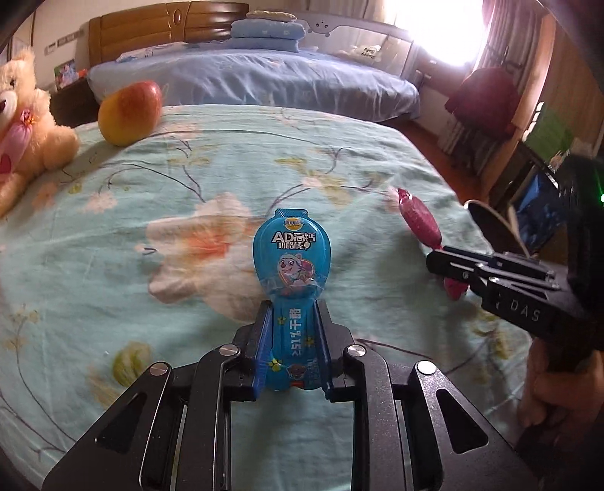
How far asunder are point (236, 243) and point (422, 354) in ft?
0.478

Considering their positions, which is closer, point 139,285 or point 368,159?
point 139,285

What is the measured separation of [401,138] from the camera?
1.134 ft

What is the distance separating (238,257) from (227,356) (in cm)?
8.5

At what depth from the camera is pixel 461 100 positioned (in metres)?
1.338

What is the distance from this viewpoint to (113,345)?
9.6 centimetres

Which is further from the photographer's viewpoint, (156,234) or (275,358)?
(156,234)

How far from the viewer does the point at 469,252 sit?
5.96 inches

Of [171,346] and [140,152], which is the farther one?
[140,152]

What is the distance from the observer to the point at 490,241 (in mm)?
338

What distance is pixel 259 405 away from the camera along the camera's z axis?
0.314 ft

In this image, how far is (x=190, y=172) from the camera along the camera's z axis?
0.199 m

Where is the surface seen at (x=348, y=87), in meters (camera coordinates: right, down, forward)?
(0.198, -0.547, 0.640)

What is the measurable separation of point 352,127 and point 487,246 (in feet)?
0.862

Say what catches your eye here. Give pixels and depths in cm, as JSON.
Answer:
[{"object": "blue wrapper", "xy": [293, 261], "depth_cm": 12.1}, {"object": "floral bed", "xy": [113, 234], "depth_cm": 14.2}]

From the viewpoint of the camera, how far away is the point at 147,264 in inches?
5.29

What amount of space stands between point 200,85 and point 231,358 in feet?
1.538

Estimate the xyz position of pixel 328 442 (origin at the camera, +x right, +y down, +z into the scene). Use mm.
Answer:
(19, 97, 86)
